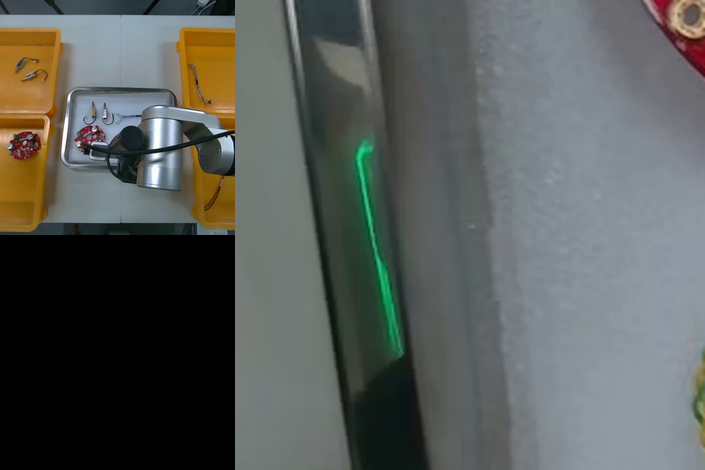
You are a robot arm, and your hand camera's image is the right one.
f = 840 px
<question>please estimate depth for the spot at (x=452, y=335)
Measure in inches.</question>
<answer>5.2 in</answer>
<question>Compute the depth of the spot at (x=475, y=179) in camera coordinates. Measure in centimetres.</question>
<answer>13.7 cm</answer>
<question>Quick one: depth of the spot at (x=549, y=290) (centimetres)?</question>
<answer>13.8 cm</answer>
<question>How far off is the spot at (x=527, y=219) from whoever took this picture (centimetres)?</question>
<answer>13.7 cm</answer>
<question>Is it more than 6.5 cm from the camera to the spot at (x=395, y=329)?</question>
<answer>Yep</answer>
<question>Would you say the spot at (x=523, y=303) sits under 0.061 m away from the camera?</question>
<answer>Nope</answer>
